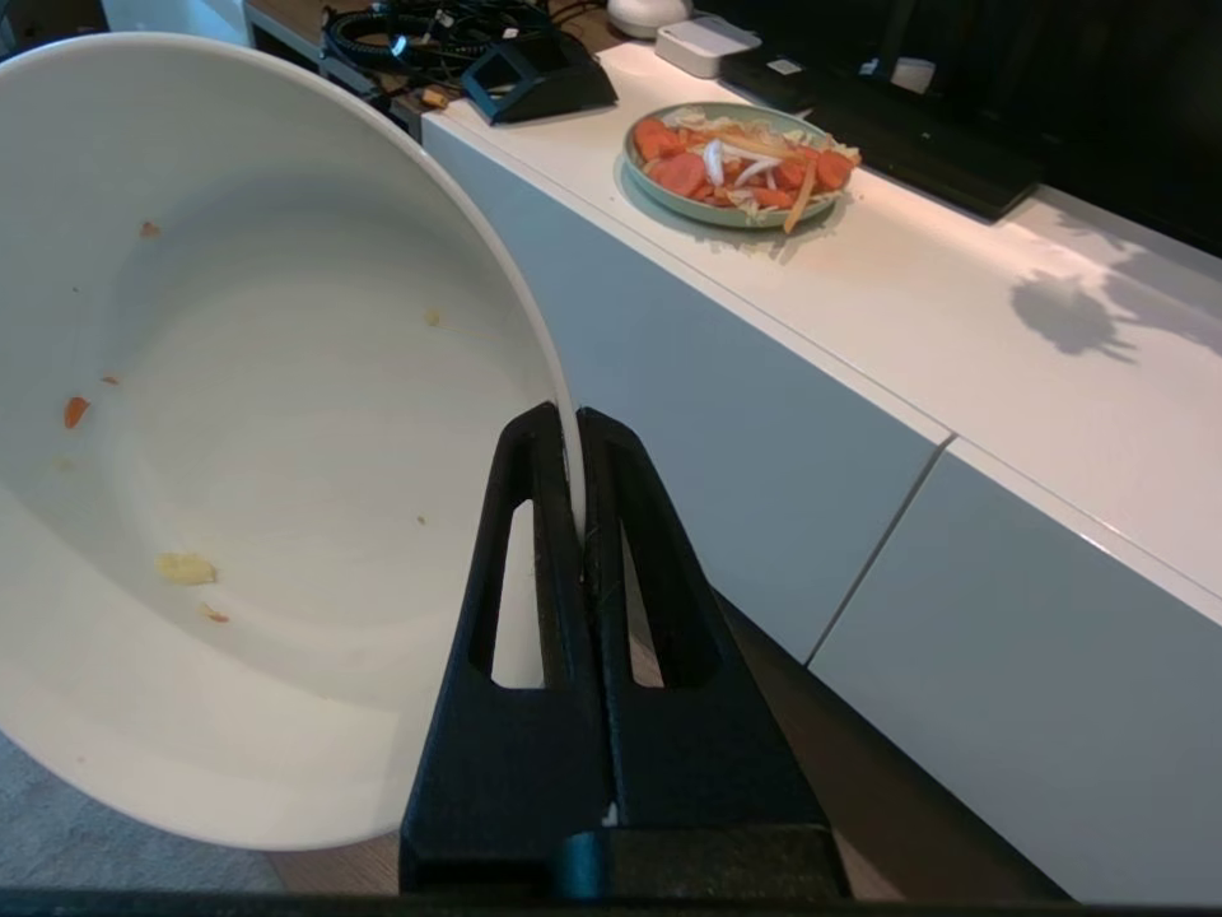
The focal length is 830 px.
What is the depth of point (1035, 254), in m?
0.673
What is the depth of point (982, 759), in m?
0.630
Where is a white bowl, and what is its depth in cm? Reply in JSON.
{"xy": [281, 447], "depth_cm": 18.0}
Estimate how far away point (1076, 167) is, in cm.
72.7
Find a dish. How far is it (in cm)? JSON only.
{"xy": [735, 163], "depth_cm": 65.9}
